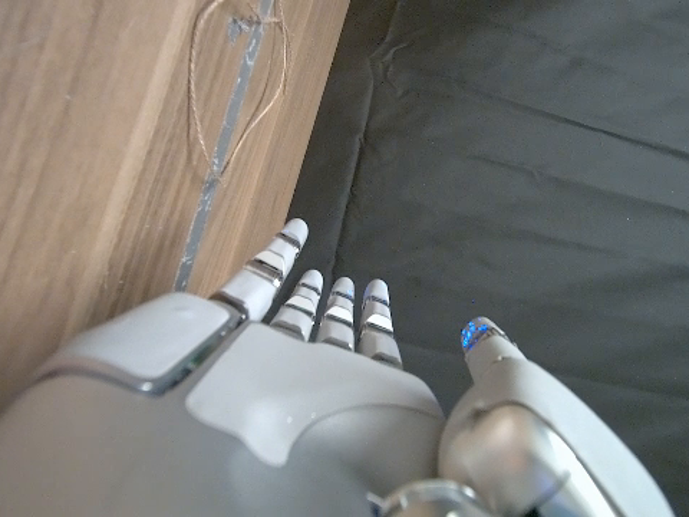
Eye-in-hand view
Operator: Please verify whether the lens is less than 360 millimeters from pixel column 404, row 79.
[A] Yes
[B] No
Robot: B
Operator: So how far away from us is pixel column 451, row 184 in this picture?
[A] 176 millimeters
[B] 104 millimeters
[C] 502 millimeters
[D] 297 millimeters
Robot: C
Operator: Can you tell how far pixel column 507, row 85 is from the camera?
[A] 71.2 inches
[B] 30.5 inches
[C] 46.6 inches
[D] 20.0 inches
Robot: D
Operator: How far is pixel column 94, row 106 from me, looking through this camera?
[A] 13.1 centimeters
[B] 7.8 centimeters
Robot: A
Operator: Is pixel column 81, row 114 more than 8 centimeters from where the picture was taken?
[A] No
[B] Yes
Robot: B
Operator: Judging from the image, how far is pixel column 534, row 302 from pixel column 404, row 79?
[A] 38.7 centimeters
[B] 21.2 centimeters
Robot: A
